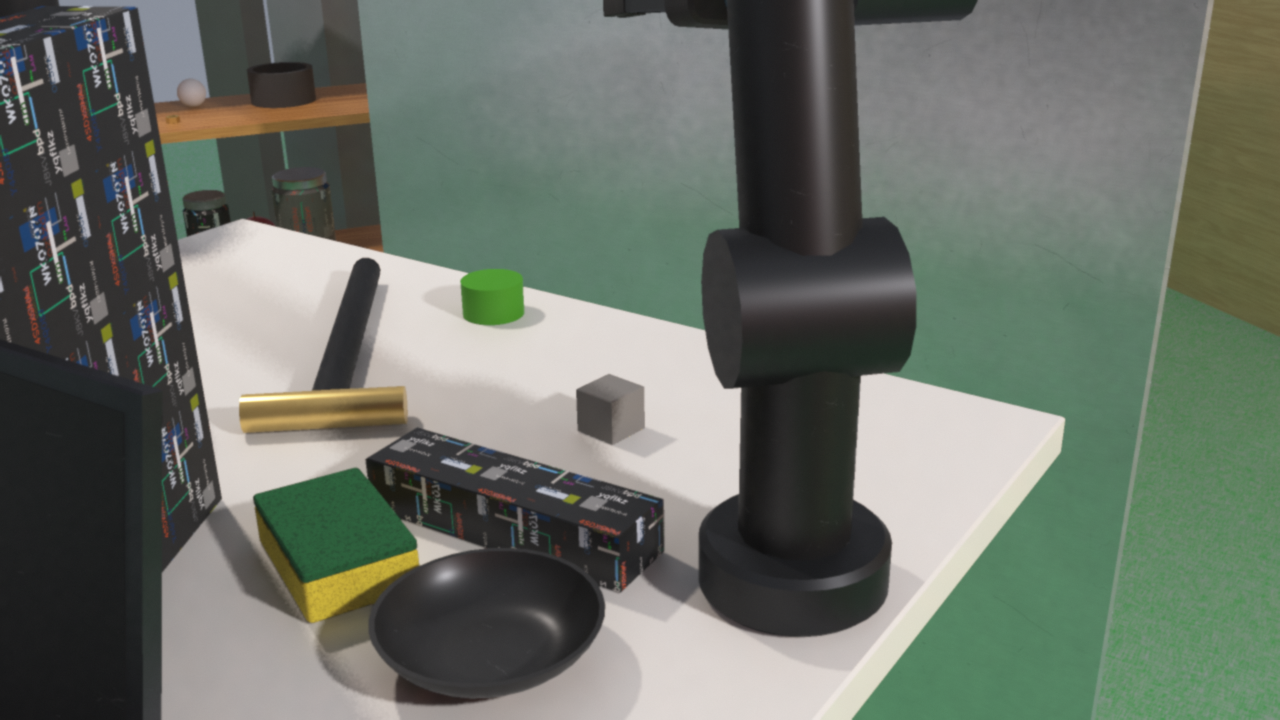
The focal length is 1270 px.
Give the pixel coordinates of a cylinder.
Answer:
[492,296]

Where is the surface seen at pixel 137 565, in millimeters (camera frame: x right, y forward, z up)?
(-172, 433, -70)

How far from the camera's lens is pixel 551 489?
2.370ft

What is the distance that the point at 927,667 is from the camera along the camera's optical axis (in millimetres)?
1273

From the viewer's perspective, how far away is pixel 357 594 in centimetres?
67.4

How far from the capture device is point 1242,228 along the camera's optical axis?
3385 mm

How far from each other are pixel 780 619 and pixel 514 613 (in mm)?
140

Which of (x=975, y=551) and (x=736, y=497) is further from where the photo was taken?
(x=975, y=551)

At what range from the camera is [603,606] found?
63.4 cm

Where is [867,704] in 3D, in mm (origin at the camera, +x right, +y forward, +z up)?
(240, 1335, -363)

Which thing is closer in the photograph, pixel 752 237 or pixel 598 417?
pixel 752 237

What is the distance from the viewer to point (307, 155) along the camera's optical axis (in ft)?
7.12

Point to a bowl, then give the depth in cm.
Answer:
(487, 621), 66.1 cm

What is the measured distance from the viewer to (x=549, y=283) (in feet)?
4.54

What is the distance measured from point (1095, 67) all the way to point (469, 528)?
60.8cm

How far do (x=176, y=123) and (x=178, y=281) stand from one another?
3.637ft

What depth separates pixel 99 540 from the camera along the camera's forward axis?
1.447 ft

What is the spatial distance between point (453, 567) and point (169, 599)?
159 millimetres

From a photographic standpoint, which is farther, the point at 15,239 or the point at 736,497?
the point at 736,497
